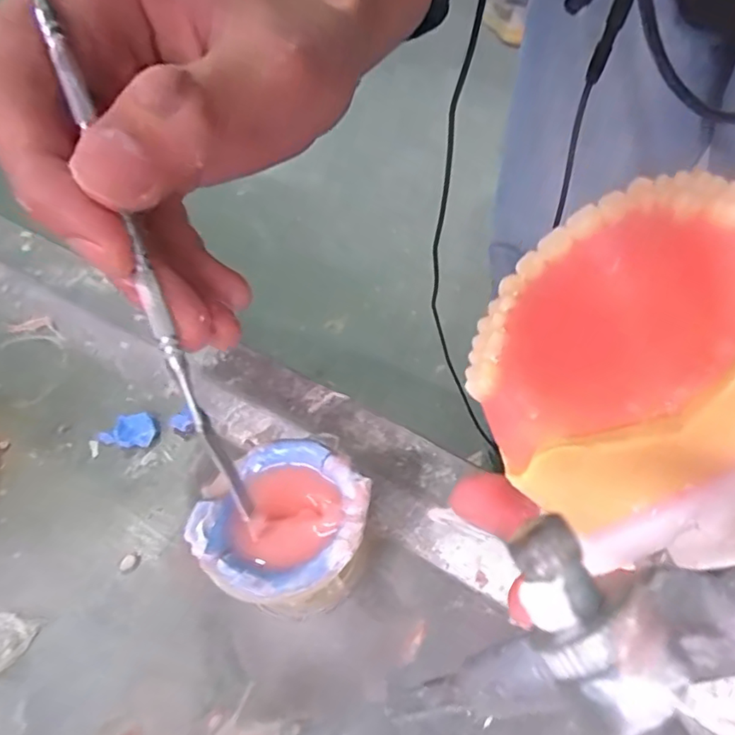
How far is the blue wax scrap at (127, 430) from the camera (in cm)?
20.4
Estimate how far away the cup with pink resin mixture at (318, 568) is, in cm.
16.5
